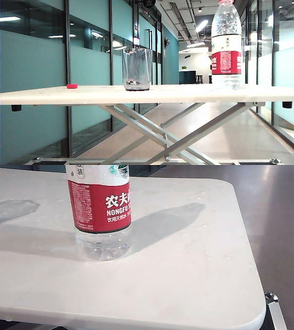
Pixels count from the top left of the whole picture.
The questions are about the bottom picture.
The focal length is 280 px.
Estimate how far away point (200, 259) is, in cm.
32.6
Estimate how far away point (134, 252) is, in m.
0.34
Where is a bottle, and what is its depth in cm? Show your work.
Pixel: (97, 181)
Edge pixels: (67, 175), (128, 171)
Apparent span = sqrt((128 - 67)^2 + (175 - 171)^2) = 61 px
True span: about 6.0 cm
Depth = focal length * true span / apparent span = 280 * 6.0 / 61 = 27.5 cm
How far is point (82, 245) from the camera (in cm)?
31.9
